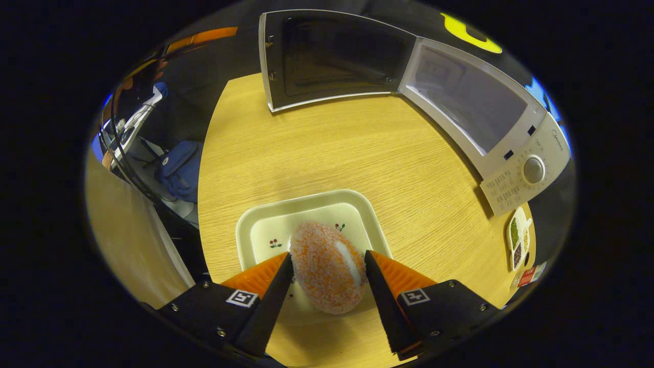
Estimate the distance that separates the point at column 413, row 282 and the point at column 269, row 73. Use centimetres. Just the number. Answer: 32.3
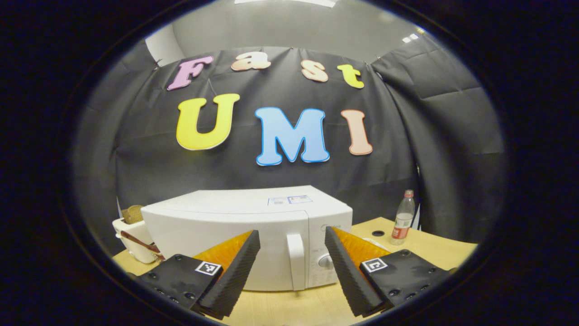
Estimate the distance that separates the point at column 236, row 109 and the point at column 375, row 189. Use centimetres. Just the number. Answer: 93.6
